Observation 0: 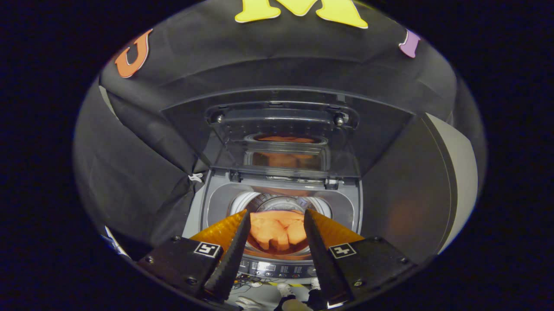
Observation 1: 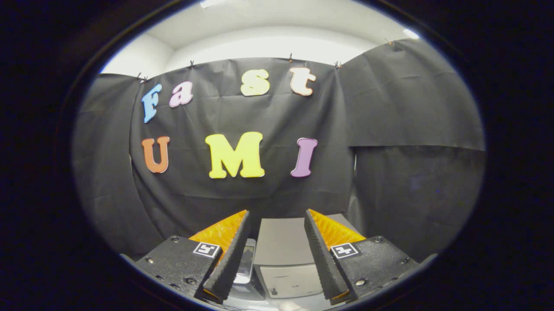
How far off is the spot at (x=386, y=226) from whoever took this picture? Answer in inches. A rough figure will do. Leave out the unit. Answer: 20
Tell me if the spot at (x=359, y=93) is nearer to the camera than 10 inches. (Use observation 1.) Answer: No.
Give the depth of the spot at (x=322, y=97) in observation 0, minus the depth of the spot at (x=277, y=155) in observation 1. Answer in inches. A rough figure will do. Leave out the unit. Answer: -28
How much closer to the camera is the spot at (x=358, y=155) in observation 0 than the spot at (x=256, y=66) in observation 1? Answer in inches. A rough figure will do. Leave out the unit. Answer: 22
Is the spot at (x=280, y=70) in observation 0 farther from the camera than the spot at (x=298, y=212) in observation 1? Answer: No.
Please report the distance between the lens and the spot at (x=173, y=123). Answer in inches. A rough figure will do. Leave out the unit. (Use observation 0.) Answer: 7
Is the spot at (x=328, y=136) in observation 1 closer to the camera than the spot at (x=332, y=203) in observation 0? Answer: No.
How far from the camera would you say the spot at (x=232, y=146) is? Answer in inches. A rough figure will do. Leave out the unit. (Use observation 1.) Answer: 32
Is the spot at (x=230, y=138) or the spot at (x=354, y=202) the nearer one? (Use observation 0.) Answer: spot at (x=230, y=138)
